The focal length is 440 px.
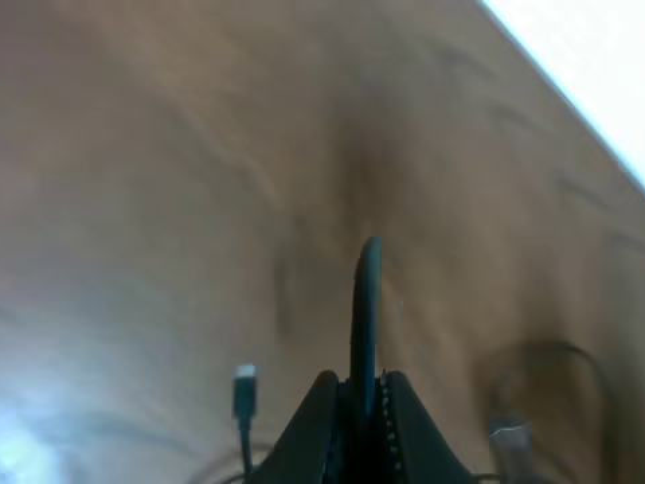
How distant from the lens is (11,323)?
30.7 cm

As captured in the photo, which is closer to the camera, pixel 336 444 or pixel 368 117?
pixel 336 444

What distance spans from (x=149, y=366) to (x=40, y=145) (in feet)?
0.578

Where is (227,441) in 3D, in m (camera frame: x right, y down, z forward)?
(-0.070, 0.149, 0.333)

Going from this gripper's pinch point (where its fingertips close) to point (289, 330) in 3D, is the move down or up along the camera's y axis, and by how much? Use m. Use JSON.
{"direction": "down", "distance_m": 0.038}

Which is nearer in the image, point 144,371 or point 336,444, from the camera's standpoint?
point 336,444

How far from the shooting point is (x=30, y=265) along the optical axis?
0.316m

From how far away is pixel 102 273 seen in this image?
0.328m

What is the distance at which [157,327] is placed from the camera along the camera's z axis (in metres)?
0.332

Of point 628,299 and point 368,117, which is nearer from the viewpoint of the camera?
point 368,117

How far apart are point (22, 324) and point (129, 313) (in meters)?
0.064

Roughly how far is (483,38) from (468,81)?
0.064m

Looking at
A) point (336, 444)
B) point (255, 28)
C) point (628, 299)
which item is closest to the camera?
point (336, 444)

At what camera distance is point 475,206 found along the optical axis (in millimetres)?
437

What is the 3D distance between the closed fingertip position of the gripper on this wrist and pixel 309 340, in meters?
0.274

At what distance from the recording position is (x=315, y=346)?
1.195 ft

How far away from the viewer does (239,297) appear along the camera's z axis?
0.353 meters

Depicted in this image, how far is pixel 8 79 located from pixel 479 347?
0.441 meters

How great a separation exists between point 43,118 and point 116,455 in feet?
0.800

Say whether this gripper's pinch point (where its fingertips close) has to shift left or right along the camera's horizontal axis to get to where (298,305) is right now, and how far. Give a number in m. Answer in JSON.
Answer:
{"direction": "left", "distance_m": 0.027}

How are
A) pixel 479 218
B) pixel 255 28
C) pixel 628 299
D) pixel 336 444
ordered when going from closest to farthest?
pixel 336 444 → pixel 255 28 → pixel 479 218 → pixel 628 299

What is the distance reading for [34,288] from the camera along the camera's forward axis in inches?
12.37

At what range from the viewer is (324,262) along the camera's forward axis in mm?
379

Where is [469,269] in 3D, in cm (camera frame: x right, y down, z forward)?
(14.7, 2.7, 42.3)

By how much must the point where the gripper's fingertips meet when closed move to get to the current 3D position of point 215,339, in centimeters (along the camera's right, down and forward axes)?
(-8.9, 4.1, 24.8)

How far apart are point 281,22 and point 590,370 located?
477 mm

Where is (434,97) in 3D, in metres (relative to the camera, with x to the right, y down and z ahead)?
(0.117, -0.150, 0.445)
